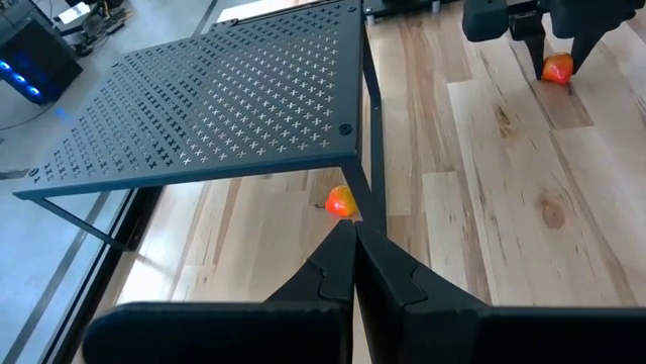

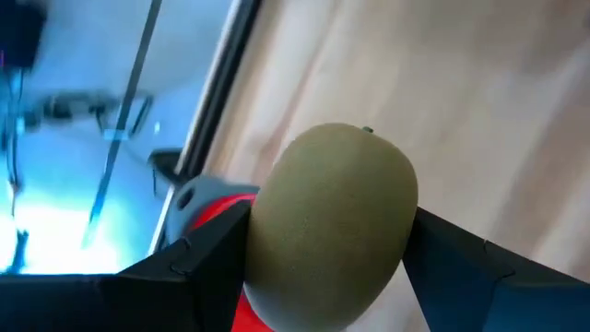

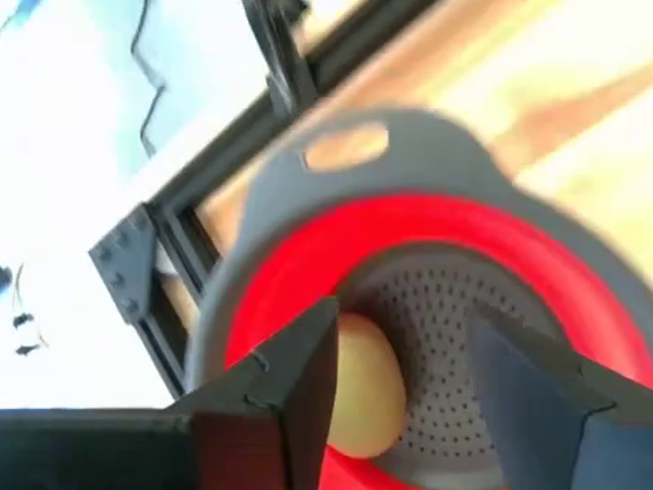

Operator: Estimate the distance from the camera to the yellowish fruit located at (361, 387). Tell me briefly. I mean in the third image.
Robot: Somewhere near 22.0cm.
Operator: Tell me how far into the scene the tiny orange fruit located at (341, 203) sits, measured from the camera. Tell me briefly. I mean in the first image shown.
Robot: Close to 33.2cm.
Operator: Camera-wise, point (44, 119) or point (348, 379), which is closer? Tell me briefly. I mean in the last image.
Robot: Closer: point (348, 379)
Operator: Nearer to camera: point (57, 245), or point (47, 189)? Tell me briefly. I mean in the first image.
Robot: That's point (47, 189).
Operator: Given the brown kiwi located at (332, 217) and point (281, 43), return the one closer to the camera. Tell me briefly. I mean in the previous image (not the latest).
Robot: That would be the brown kiwi located at (332, 217).
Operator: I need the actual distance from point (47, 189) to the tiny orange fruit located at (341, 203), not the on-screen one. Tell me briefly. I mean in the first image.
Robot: Around 26.9cm, point to point.
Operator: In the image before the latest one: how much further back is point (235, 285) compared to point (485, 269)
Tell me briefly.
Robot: About 2.6cm.
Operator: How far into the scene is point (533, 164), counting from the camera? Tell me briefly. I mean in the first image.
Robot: 32.6cm.
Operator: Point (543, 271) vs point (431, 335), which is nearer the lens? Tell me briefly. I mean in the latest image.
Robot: It looks like point (543, 271) is nearer.
